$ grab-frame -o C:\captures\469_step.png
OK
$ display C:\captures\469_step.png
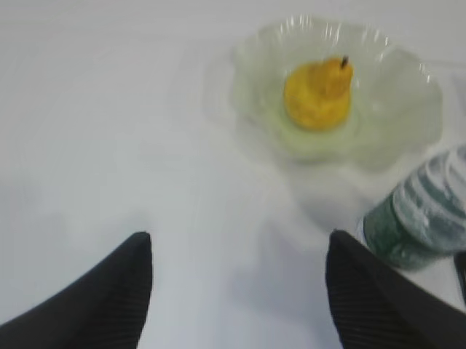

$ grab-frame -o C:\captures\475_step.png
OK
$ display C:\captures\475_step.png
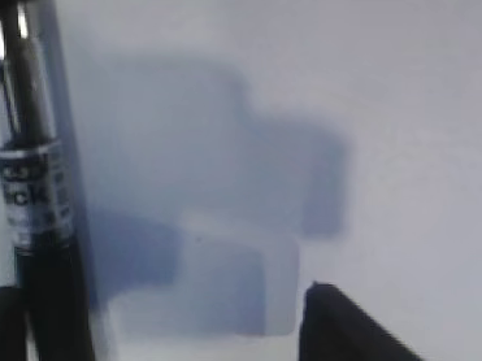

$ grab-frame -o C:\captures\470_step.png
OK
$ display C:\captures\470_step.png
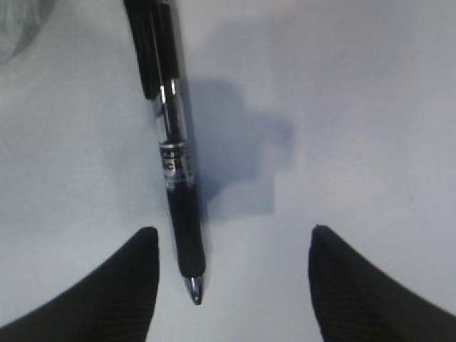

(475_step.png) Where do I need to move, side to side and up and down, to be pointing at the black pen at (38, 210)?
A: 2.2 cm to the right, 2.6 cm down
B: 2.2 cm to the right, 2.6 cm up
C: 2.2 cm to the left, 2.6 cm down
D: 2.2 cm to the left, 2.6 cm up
D

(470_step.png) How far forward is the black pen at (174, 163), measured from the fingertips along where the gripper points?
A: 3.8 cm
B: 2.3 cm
B

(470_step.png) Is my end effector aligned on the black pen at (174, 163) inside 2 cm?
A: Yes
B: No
B

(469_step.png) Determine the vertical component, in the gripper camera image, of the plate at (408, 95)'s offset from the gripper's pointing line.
0.1 cm up.

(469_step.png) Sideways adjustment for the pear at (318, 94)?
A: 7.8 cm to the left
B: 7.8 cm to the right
B

